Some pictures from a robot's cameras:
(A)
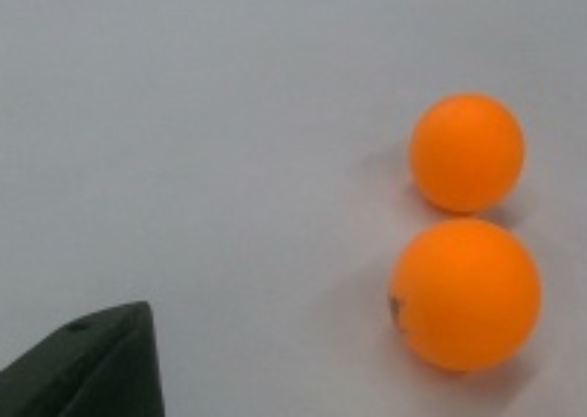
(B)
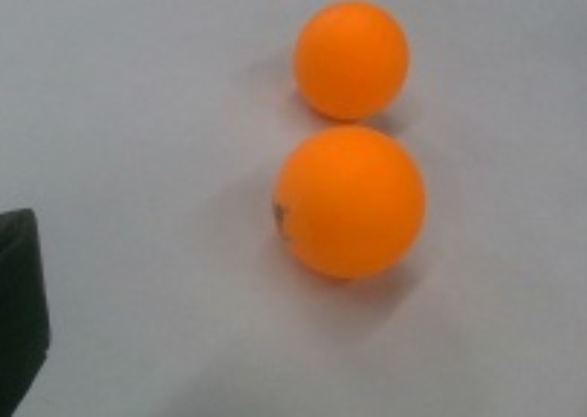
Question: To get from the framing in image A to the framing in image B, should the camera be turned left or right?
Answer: right

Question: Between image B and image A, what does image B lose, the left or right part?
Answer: left

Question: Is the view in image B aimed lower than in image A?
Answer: yes

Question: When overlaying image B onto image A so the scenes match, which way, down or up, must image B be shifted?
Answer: down

